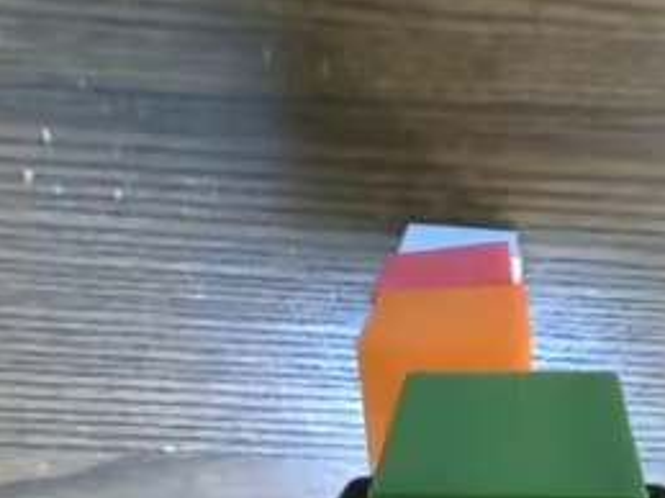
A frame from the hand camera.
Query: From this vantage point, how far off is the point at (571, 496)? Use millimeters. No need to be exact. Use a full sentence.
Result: Looking through the camera, the point at (571, 496) is about 74 millimetres away.
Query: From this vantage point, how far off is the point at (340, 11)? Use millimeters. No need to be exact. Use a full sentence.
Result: Looking through the camera, the point at (340, 11) is about 192 millimetres away.
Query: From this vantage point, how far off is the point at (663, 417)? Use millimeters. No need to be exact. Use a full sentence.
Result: Looking through the camera, the point at (663, 417) is about 199 millimetres away.
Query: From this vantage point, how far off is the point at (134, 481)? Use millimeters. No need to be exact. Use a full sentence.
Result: Looking through the camera, the point at (134, 481) is about 227 millimetres away.
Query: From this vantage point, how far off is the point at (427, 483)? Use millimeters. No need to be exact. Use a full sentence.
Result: Looking through the camera, the point at (427, 483) is about 78 millimetres away.
